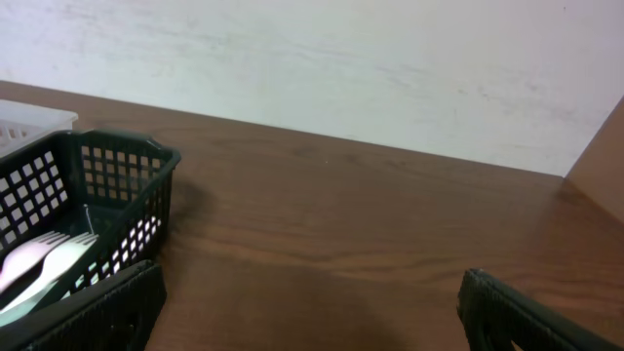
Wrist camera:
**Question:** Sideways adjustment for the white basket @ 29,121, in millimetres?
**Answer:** 294 mm left

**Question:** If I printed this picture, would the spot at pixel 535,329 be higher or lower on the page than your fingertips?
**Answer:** lower

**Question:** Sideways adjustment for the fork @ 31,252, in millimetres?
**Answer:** 239 mm left

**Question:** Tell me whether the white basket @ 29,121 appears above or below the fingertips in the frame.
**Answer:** above

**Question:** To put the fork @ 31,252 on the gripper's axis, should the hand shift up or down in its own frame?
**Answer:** down

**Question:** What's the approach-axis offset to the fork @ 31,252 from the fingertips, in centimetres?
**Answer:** 14.4 cm

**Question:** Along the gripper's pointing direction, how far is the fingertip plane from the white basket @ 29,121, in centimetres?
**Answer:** 24.7 cm

